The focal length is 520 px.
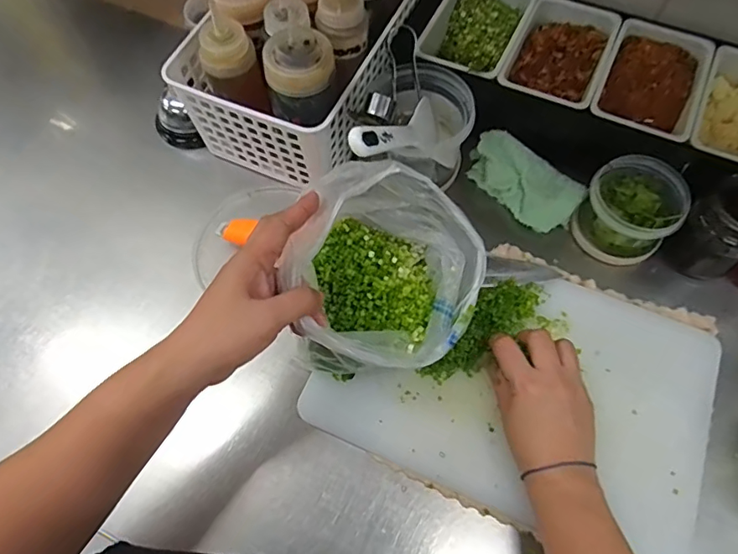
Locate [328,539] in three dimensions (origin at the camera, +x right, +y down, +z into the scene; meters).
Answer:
(-0.032, 0.205, 0.404)

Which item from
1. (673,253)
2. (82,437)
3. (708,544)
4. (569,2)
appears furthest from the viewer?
(569,2)

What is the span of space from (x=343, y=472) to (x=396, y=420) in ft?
0.20

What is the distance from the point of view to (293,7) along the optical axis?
0.44 m

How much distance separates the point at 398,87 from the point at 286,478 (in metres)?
0.38

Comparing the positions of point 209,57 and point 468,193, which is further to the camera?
point 468,193

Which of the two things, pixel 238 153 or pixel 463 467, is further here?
pixel 238 153

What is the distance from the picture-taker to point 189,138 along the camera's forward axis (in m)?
0.58

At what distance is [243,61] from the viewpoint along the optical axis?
0.45 m

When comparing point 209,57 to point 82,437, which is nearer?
point 82,437

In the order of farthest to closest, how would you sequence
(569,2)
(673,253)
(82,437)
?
(569,2) > (673,253) > (82,437)

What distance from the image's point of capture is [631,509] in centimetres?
40.6

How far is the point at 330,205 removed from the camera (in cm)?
39.6

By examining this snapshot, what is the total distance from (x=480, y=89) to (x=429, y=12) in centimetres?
11.5

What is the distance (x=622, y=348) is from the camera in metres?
0.45

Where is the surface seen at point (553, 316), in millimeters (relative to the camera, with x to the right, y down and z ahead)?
(168, 36, 470)

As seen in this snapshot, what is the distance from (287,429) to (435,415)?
127mm

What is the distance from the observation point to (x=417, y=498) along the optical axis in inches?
16.42

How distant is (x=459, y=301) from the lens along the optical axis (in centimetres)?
41.5

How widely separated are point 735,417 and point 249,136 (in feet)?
1.66

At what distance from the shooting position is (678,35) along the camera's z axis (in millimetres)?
527

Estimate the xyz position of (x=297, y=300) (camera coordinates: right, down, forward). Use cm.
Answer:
(-4.5, 1.4, 32.4)

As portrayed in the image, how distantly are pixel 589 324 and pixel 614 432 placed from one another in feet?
0.31
